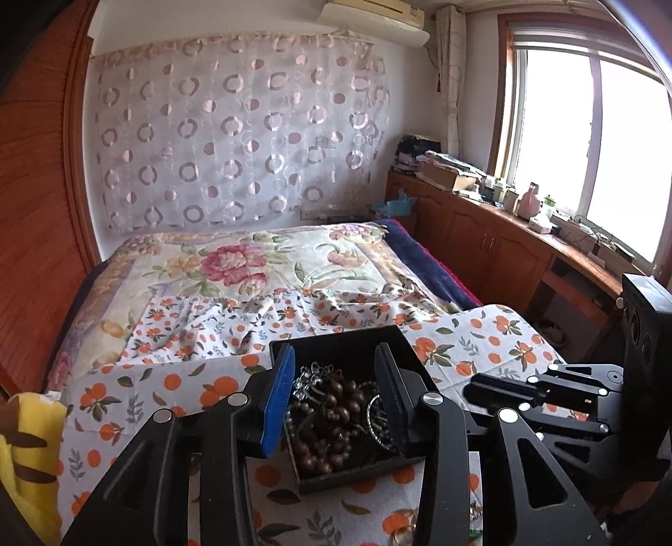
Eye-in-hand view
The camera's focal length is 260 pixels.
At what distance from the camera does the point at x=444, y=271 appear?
About 1.04 metres from the camera.
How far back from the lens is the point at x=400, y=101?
1.71 metres from the camera.
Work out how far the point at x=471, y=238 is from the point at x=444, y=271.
They're about 0.57 metres apart.
